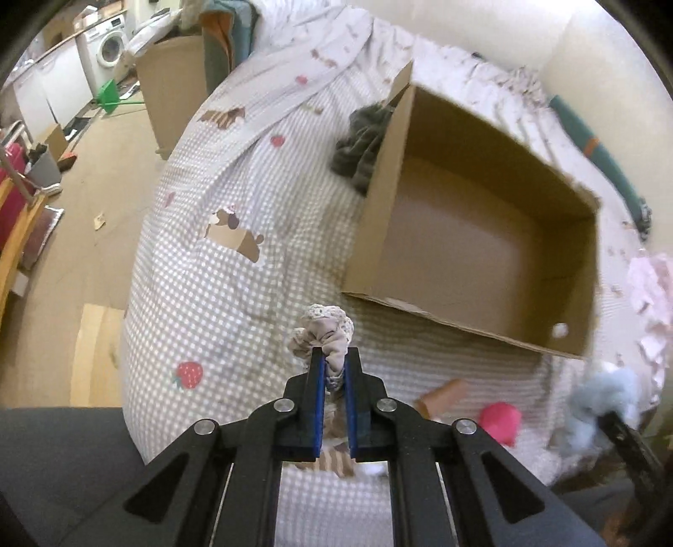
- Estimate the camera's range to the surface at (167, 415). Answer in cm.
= 15.8
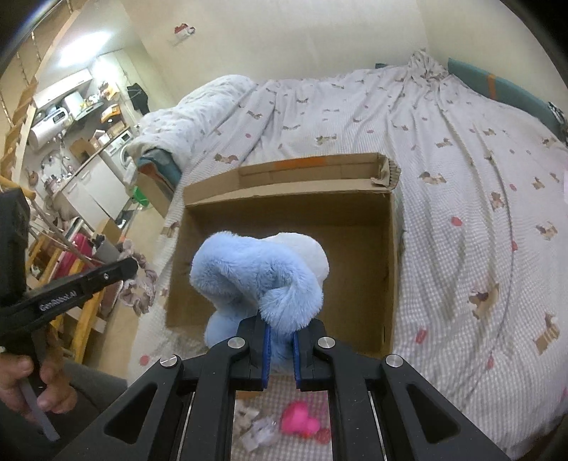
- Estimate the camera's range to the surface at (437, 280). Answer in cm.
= 25.7
